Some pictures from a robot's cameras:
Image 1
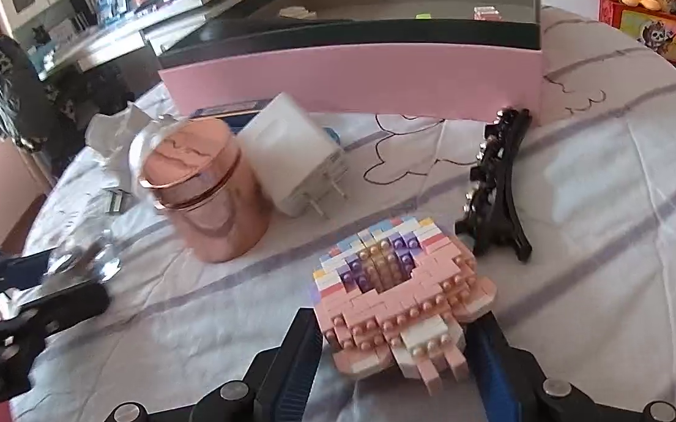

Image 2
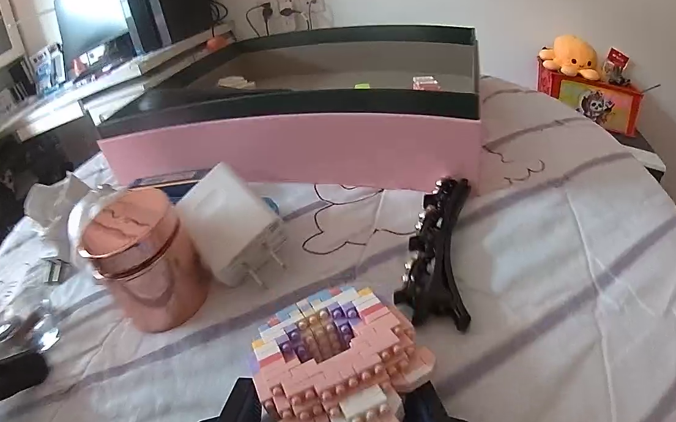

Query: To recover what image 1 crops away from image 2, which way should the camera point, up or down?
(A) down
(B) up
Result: B
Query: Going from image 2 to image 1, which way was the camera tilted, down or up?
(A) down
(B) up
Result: A
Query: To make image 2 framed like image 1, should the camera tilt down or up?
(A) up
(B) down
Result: B
